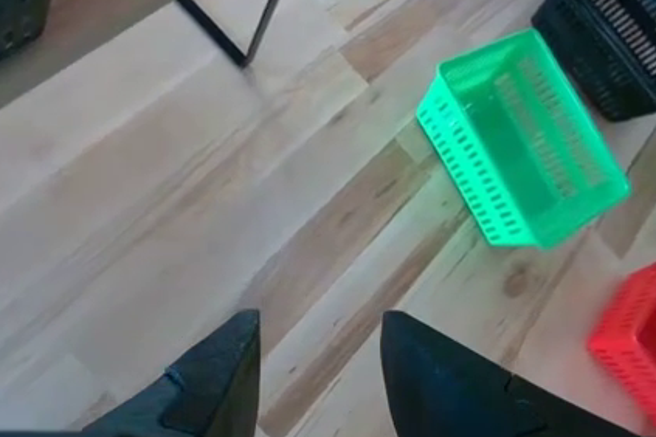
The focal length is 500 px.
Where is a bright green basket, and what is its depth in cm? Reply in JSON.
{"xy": [537, 174], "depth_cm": 44.4}
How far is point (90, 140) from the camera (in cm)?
33.1
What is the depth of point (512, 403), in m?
0.065
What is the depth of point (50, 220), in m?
0.311
